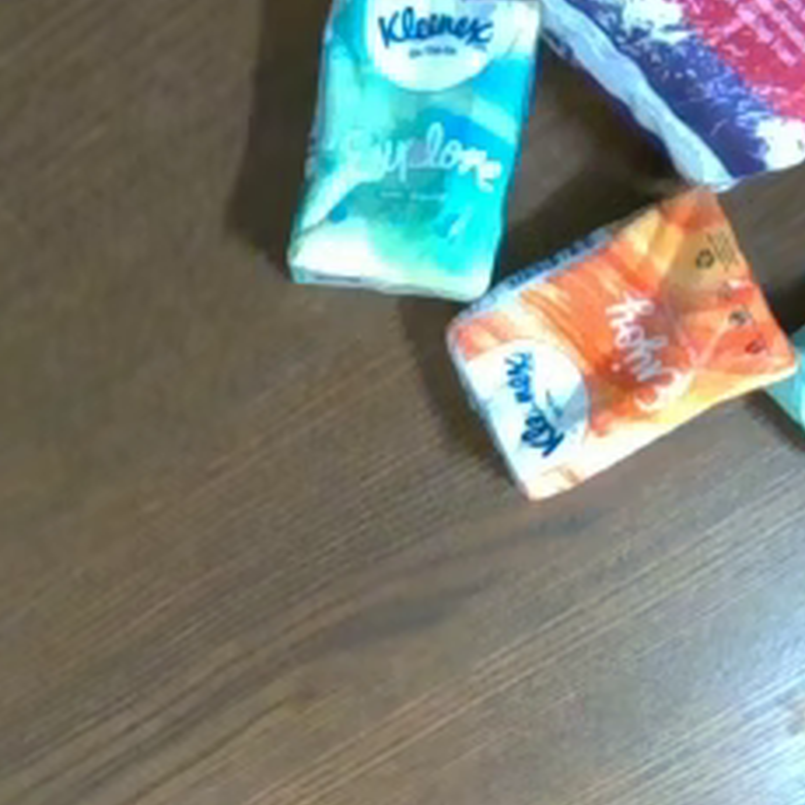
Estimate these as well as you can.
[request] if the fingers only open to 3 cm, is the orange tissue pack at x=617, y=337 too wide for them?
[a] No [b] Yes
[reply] [b]
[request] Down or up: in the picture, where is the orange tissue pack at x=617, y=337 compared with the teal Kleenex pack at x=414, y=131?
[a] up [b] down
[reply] [b]
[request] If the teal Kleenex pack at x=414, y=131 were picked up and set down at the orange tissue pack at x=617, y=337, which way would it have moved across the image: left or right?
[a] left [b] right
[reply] [b]
